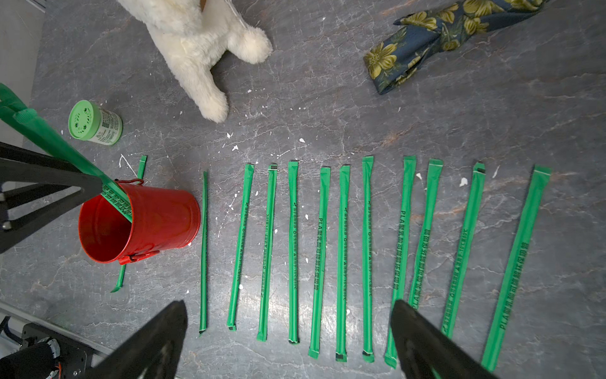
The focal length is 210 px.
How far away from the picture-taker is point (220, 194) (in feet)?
1.133

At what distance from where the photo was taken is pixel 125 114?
0.422 meters

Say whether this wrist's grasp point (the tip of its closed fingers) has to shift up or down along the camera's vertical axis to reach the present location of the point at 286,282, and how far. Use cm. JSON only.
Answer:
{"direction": "down", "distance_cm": 7.2}

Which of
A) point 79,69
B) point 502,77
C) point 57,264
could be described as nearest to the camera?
point 502,77

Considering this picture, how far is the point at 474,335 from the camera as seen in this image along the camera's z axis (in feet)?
0.782

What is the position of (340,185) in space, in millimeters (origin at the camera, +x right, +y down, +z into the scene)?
(67, -6, 292)

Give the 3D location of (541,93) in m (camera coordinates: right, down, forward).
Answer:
(0.283, -0.101, 0.240)

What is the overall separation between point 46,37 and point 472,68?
35.39 inches

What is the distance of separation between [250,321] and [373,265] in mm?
194

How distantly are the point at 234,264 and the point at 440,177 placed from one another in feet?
1.000

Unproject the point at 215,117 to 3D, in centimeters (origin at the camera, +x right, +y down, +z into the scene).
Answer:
(-12.2, -10.8, 34.0)

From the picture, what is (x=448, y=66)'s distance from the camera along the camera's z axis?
268 millimetres

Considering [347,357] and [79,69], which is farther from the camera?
[79,69]

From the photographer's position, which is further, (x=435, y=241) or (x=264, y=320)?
(x=264, y=320)

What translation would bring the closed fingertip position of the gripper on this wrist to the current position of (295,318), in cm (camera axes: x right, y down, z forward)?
(0.4, 11.4, 19.6)

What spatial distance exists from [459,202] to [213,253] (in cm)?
34.6

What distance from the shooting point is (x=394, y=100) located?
28.3 centimetres

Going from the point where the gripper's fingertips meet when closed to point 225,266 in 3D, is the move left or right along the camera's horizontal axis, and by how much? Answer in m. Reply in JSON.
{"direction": "left", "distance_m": 0.104}

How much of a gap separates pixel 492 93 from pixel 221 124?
37.2cm

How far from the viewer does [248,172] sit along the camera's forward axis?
330 millimetres

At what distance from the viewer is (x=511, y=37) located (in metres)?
0.253

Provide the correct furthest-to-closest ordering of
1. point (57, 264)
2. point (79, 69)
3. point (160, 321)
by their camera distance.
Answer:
point (79, 69) → point (57, 264) → point (160, 321)

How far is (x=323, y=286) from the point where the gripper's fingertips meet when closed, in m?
0.210

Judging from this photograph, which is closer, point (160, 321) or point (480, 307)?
point (160, 321)

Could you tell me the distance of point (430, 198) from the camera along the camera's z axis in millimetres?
259

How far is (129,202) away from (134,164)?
0.641 feet

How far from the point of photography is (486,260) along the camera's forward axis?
0.792 ft
